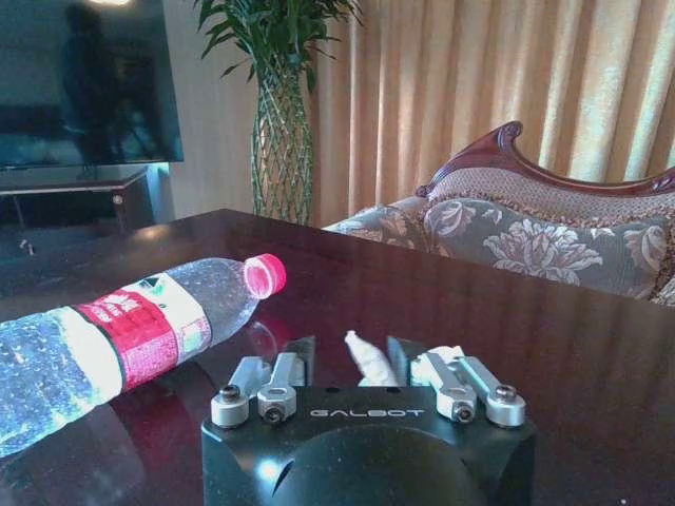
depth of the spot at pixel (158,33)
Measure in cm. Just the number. 198.4
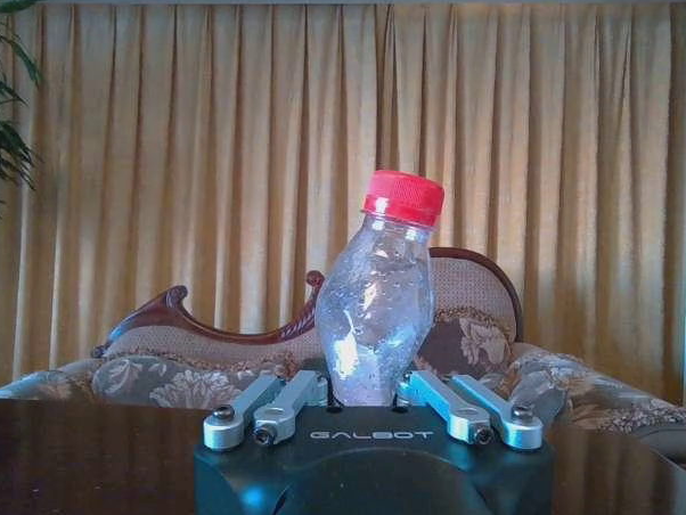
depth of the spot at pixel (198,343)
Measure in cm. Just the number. 173.2
